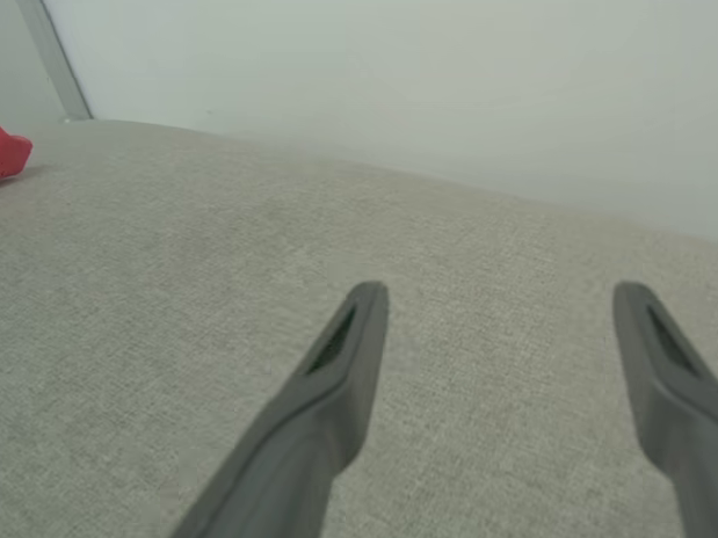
[INFO] distance camera to pixel x=0, y=7: 33.7 in
[INFO] real distance pixel x=191, y=360 to pixel x=246, y=186: 7.3 in
[INFO] depth reading for pixel x=246, y=186: 16.6 in
